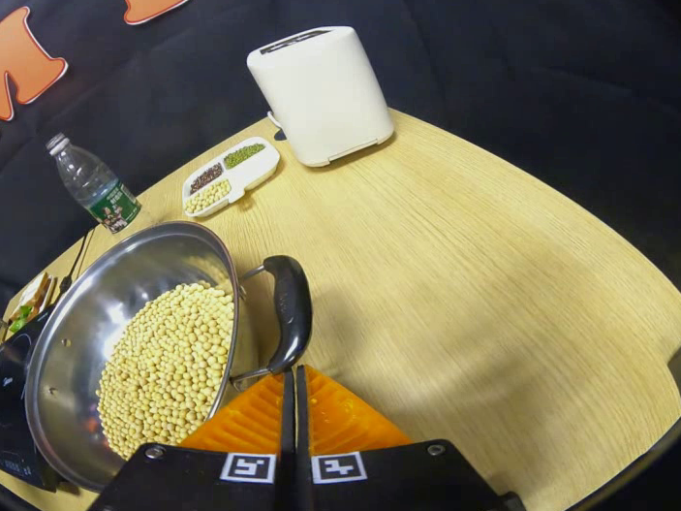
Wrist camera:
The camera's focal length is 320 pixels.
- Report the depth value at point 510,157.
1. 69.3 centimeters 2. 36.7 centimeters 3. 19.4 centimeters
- 1. 69.3 centimeters
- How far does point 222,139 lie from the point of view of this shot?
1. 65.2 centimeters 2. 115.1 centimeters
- 1. 65.2 centimeters
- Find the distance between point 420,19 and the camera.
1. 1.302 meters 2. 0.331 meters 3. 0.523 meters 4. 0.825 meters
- 3. 0.523 meters
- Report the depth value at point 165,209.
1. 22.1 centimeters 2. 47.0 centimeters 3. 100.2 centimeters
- 2. 47.0 centimeters
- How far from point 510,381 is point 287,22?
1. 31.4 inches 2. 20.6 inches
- 1. 31.4 inches
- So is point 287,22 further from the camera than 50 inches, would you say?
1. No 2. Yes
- 1. No
